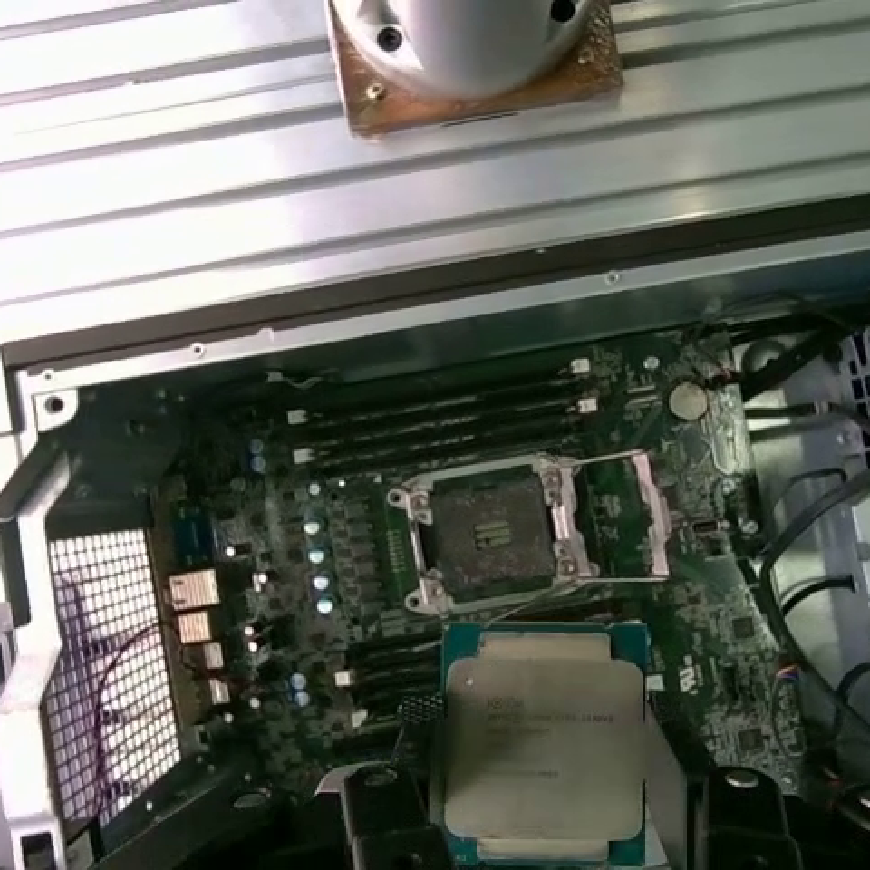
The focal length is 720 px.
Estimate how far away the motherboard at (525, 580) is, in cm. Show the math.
Physical size ≈ 28.3 cm
Edges: (177, 616), (733, 559)
Size in pixels = sqrt((733 - 177)^2 + (616 - 559)^2) = 559 px
Depth = focal length * physical size / size in pixels = 720 * 28.3 / 559 = 36.5 cm
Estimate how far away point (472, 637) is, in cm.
15.7
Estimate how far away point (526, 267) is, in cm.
23.4
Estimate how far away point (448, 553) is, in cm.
37.7
